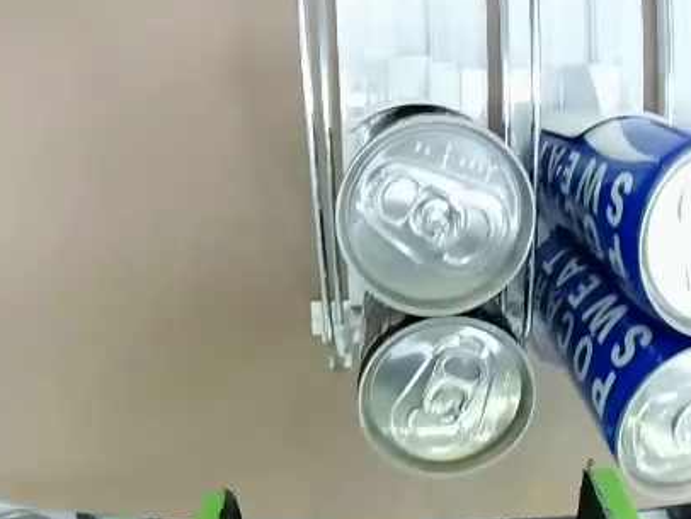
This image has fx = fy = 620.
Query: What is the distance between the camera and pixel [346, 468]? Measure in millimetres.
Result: 328 mm
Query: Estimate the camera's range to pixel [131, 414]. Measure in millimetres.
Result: 326 mm
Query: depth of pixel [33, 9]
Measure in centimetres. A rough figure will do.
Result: 27 cm
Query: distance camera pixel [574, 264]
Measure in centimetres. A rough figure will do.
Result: 23 cm
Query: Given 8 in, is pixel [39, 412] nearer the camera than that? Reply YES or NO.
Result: NO
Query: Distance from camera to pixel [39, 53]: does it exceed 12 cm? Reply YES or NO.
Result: YES
